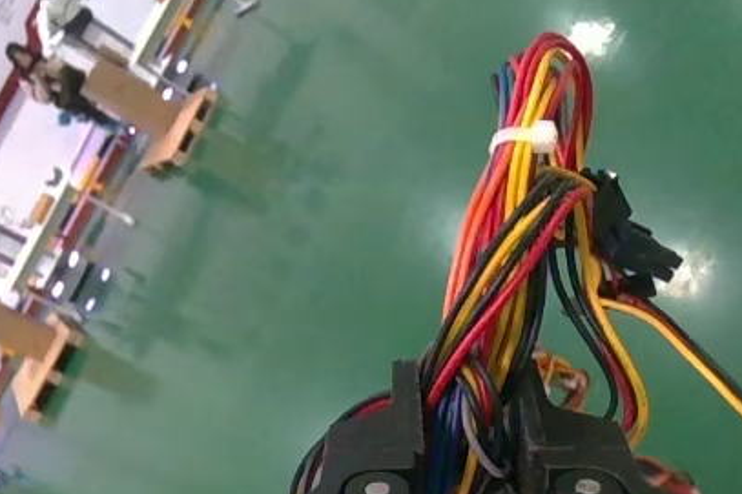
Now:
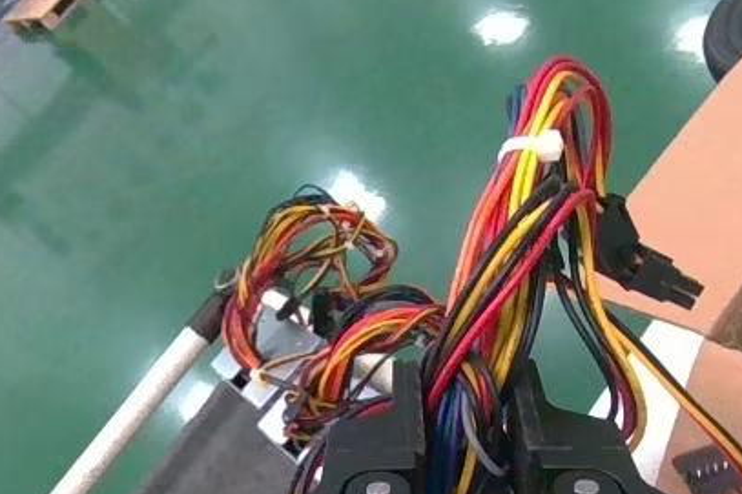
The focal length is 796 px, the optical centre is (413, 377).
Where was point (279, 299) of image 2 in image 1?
hidden
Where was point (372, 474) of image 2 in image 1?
on the gripper
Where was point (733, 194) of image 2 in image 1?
out of view
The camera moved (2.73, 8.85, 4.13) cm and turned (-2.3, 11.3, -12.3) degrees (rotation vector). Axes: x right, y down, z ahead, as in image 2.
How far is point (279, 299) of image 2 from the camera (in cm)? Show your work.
In image 1: hidden, so can't triangulate
Depth ≈ 57.3 cm
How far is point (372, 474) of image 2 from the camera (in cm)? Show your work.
In image 1: it moves with the camera, so can't triangulate
Depth ≈ 12.9 cm
